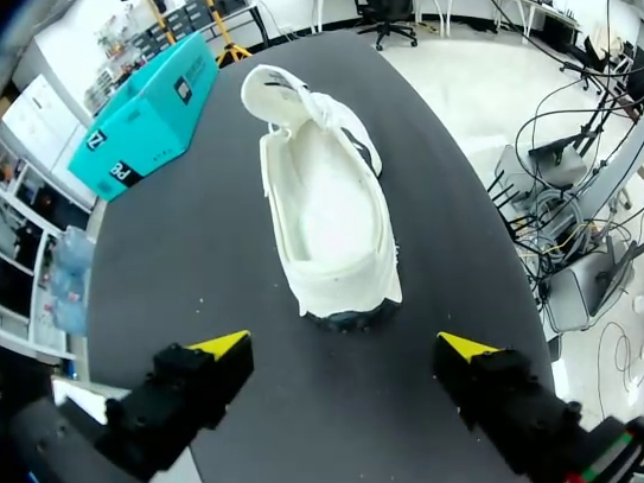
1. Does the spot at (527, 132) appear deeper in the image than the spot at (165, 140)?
yes
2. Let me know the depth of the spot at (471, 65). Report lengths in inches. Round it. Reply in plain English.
Its depth is about 58 in.
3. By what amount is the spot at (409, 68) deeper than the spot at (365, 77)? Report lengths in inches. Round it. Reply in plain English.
Close to 47 in.
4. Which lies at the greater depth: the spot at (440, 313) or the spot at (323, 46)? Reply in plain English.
The spot at (323, 46), I'd say.
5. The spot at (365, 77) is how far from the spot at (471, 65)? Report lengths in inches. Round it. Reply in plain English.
I get 80 in.
